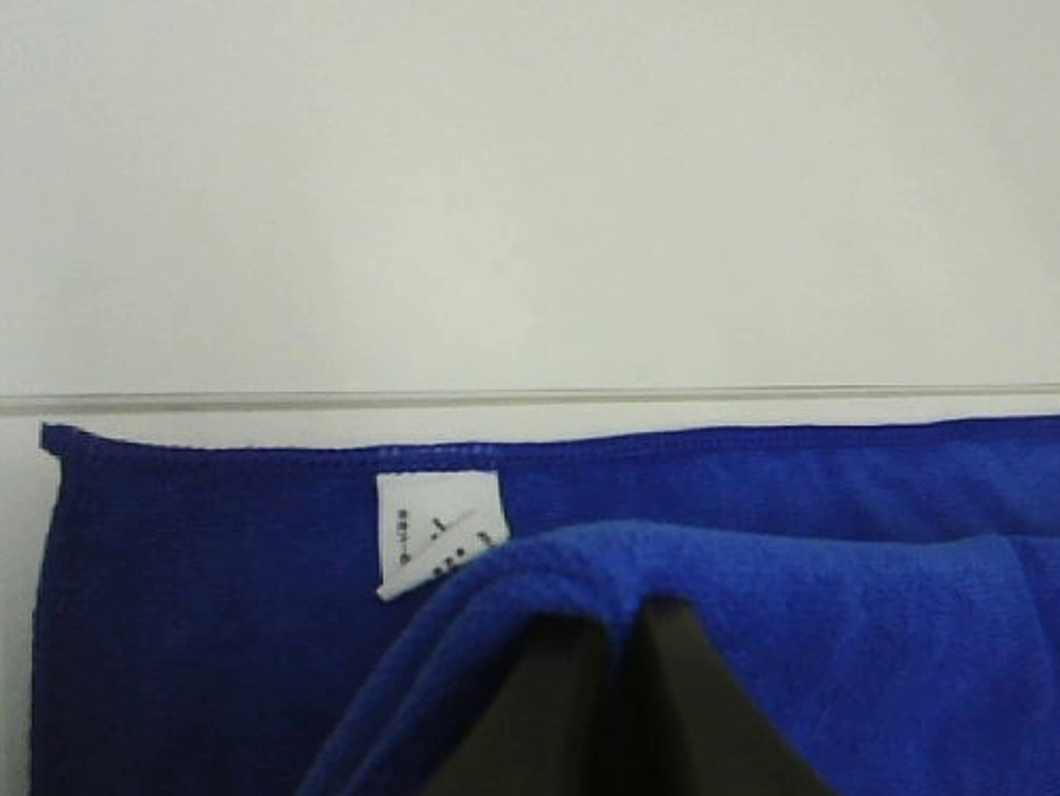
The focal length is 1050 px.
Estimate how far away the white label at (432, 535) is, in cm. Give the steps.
Actual size ≈ 2.7 cm
Endpoints: (378, 537), (510, 533)
Size in the image = sqrt((510 - 378)^2 + (537 - 533)^2) = 132 px
Distance from the camera = focal length * actual size / size in the image = 1050 * 2.7 / 132 = 21.5 cm
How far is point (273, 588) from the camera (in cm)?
20.0
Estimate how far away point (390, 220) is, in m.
0.256
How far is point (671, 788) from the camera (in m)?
0.084
